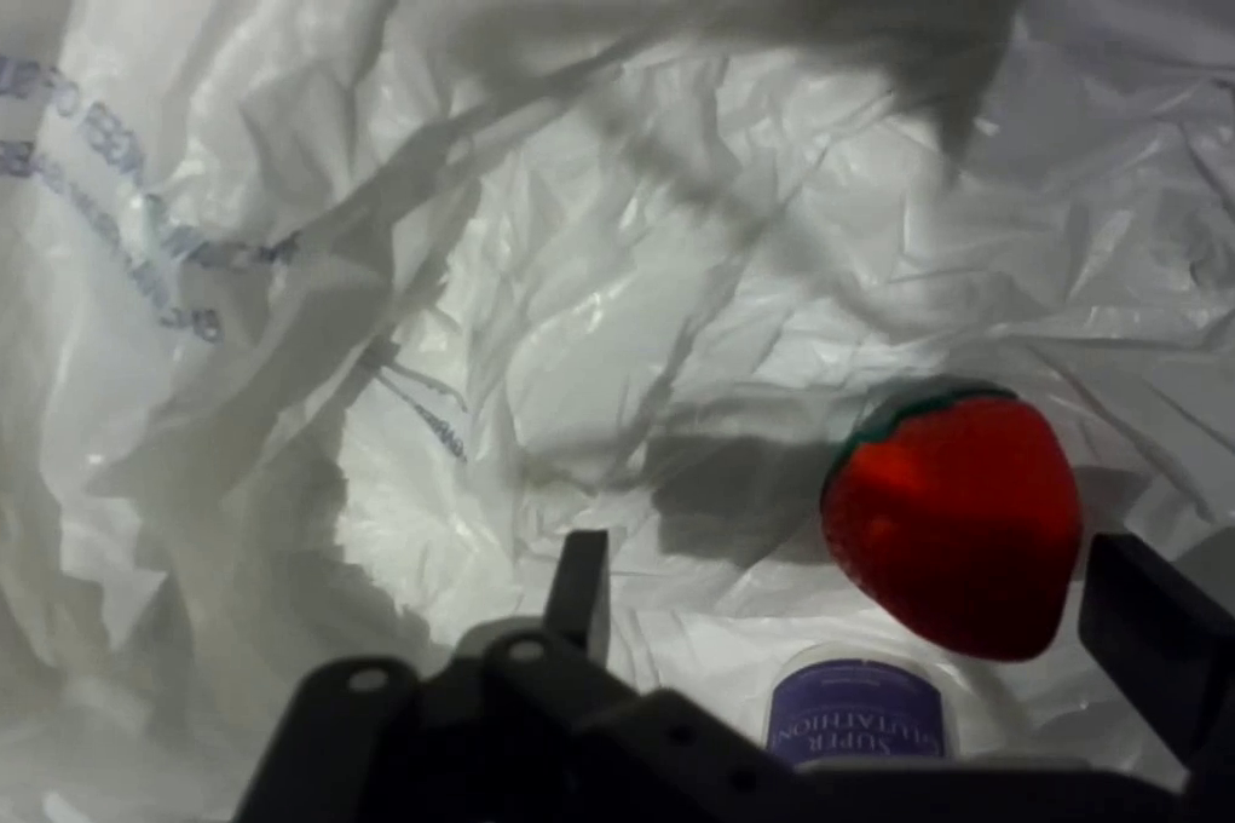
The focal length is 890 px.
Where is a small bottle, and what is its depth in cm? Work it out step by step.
Position in the image: (858, 706)
Opposite edges: (769, 707), (947, 700)
Apparent span = √((947 − 769)² + (707 − 700)²) = 178 px
Real span ≈ 4.0 cm
Depth = focal length × real span ÷ apparent span = 890 × 4.0 ÷ 178 = 20.0 cm
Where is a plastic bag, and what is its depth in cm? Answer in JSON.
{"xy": [422, 282], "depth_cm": 17.3}
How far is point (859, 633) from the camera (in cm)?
20.2
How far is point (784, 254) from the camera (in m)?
0.158
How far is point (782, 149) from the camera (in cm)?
14.9
